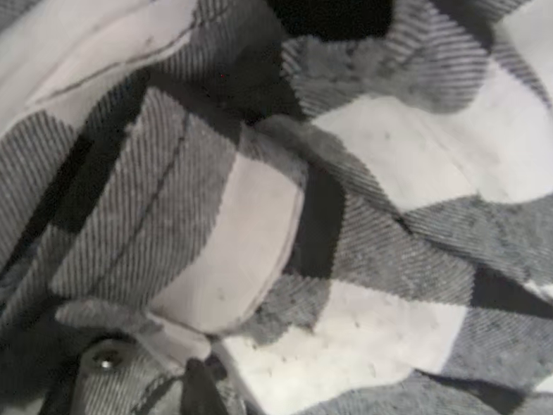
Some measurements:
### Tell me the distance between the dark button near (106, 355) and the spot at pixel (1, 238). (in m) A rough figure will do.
Estimated: 0.03 m.

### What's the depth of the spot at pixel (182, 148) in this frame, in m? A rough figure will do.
It's 0.08 m away.

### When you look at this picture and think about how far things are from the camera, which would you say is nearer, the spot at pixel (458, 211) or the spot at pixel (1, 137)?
The spot at pixel (1, 137), I think.

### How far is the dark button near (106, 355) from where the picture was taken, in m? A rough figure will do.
Close to 0.09 m.

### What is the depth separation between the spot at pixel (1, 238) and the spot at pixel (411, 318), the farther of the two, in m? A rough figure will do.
Roughly 0.05 m.

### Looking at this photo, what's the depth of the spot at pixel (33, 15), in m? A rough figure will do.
About 0.07 m.

